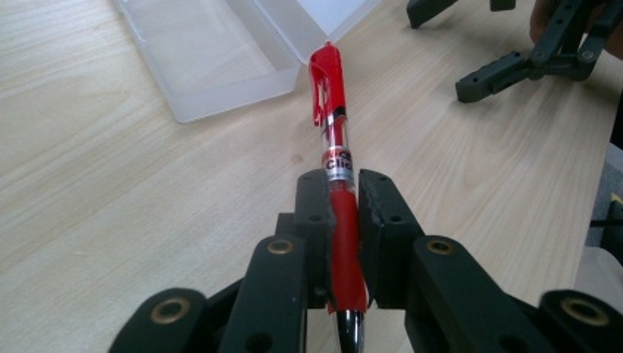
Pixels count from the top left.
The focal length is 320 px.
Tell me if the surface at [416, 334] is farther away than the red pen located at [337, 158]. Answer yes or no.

No

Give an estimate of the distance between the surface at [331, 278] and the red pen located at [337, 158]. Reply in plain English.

That's roughly 4.5 cm.

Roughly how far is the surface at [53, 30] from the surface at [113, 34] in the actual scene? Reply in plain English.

approx 2.9 cm

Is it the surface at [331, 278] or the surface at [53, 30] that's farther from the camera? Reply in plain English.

The more distant is the surface at [53, 30].

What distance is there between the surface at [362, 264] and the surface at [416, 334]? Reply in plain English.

Approximately 2.3 cm.

